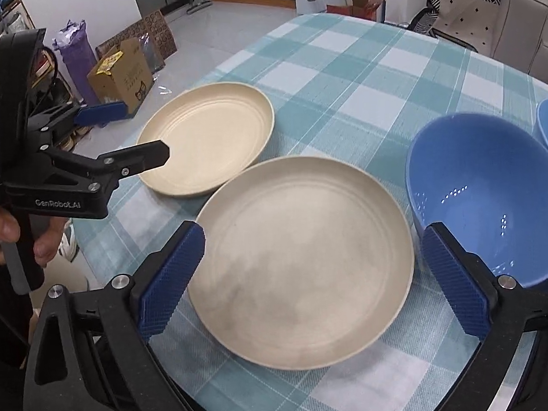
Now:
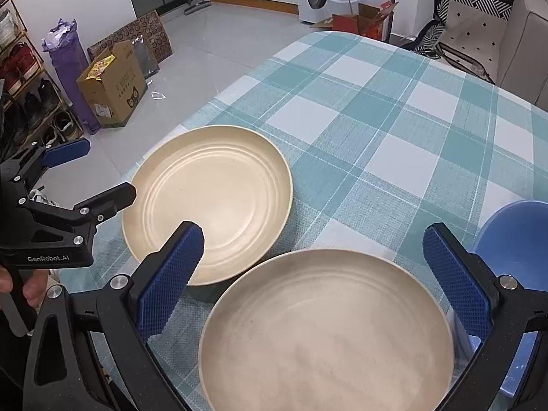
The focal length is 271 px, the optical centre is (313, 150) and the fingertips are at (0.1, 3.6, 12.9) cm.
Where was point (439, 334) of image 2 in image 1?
[401, 236]
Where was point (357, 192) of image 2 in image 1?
[331, 126]
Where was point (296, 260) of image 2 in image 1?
[274, 167]
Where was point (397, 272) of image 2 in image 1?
[362, 177]
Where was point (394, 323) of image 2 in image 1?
[361, 224]
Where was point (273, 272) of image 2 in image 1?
[255, 178]
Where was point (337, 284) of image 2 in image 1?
[309, 188]
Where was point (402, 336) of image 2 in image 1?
[368, 236]
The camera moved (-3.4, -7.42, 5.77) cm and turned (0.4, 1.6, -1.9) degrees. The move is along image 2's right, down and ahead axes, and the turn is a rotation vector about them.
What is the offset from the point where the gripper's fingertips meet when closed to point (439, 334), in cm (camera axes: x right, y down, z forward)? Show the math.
Same point in image 1: (401, 236)
Lens distortion: too large to triangulate
Depth by eye ≈ 16.4 cm
Right of the camera ≈ 10.2 cm
Down from the camera ≈ 15.0 cm
From the fingertips = (right, down, depth) - fingertips = (10.2, 15.0, 16.4) - (0.1, 3.6, 12.9) = (10.1, 11.4, 3.5) cm
Would closing now pinch that exact spot? no
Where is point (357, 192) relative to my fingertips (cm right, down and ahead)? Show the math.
Same point in image 1: (331, 126)
Lens distortion: small
Corrected for the turn = (331, 126) rotated by (-0.4, -1.6, 1.9) degrees = (324, 128)
Parallax in y = 128 - 192 = -64 px
Pixels from centre = 128 - 150 = -22 px
Depth = (focal length * move down - pixels from centre * move ahead) / parallax = (271 * (-7.42) - (-22) * 5.77) / (-64) = (-2010.82 - (-126.94)) / (-64) = -1883.88 / (-64) = 29.4 cm
Right of the camera = (x - centre x) * depth / focal length = (357 - 313) * 29.4 / 271 = 4.8 cm
Down from the camera = (y - centre y) * depth / focal length = (192 - 150) * 29.4 / 271 = 4.6 cm
From the fingertips = (right, down, depth) - fingertips = (4.8, 4.6, 29.4) - (0.1, 3.6, 12.9) = (4.7, 1.0, 16.5) cm
Would closing now pinch that exact spot? no
